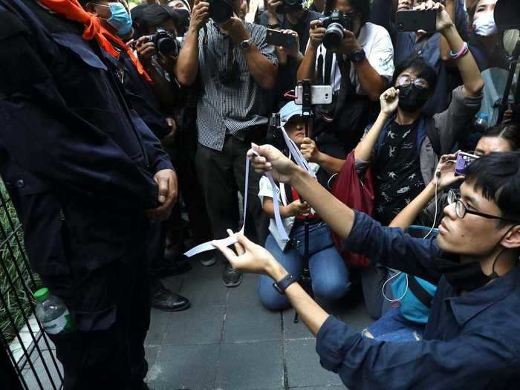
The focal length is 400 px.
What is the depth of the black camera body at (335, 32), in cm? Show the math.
Edges: (334, 11), (334, 49)
Physical size ≈ 24.6 cm
Size in pixels = 49 - 11 = 38 px
Distance = focal length × physical size / size in pixels = 400 × 24.6 / 38 = 258.9 cm
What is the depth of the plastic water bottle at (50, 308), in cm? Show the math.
Edges: (39, 289), (63, 332)
Physical size ≈ 17.4 cm
Size in pixels = √((63 - 39)² + (332 - 289)²) = 49 px
Distance = focal length × physical size / size in pixels = 400 × 17.4 / 49 = 142.0 cm
